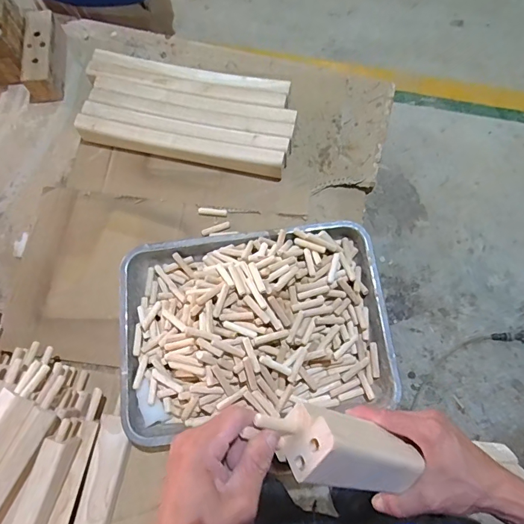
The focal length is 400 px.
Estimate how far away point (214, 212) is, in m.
0.698
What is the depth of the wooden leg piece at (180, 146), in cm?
71.4
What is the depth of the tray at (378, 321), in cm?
61.2
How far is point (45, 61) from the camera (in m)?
0.743
